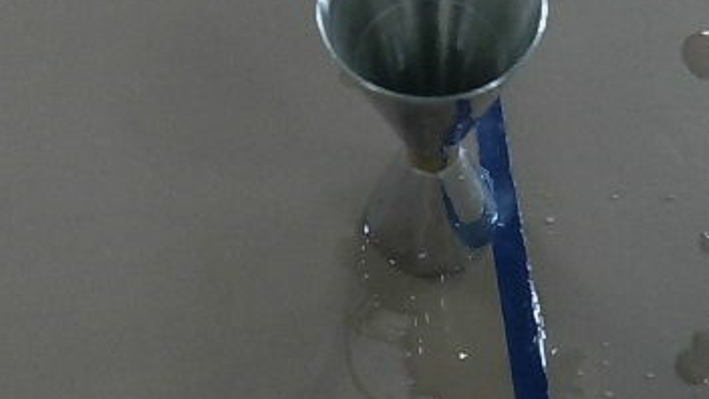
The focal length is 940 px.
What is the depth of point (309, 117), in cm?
31.4
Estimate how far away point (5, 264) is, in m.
0.290
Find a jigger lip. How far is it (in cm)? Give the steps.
Pixel: (470, 95)
Edges: (317, 7), (546, 7)
Size in the image = 546 − 317 = 229 px
Real size ≈ 4.8 cm
Distance = focal length × real size ÷ size in the image = 940 × 4.8 ÷ 229 = 19.7 cm
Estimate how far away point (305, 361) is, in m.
0.280
